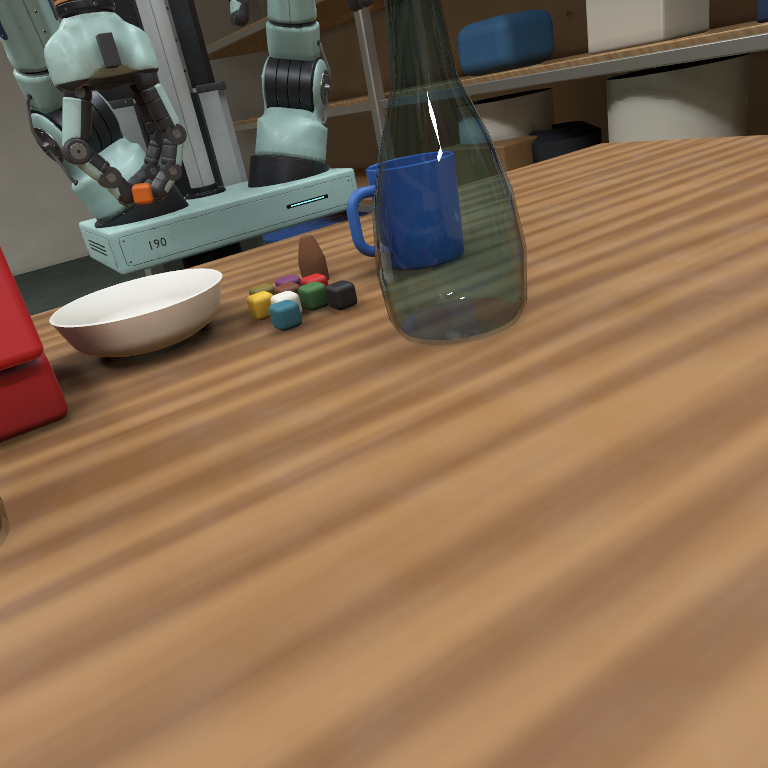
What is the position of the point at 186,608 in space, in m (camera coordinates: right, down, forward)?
(-0.078, 0.089, 0.263)

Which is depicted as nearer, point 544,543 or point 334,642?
point 334,642

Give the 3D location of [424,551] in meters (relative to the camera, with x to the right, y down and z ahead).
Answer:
(0.016, 0.067, 0.267)

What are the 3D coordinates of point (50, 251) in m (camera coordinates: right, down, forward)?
(-3.164, -1.257, 6.299)

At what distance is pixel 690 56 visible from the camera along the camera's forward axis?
1.831m

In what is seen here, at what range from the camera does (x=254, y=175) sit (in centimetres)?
137.9

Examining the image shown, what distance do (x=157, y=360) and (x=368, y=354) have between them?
195mm

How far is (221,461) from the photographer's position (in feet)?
1.214

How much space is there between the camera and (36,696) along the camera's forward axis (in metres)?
0.235

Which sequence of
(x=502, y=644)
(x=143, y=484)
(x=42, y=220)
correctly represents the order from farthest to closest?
1. (x=42, y=220)
2. (x=143, y=484)
3. (x=502, y=644)

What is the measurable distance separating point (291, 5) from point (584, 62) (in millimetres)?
1284

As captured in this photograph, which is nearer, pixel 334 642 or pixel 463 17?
pixel 334 642

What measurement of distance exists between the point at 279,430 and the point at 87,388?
0.219 meters

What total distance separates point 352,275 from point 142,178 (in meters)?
0.300

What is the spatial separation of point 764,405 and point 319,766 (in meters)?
0.258

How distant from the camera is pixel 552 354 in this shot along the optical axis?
0.418 m

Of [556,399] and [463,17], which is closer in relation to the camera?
[556,399]

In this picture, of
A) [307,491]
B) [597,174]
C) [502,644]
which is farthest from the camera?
[597,174]

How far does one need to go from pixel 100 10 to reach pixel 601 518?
2.388ft

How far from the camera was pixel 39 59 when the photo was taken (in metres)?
1.053

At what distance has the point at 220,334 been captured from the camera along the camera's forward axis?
58.9cm

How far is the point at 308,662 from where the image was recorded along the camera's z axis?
226 mm

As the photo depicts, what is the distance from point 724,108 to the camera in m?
2.084
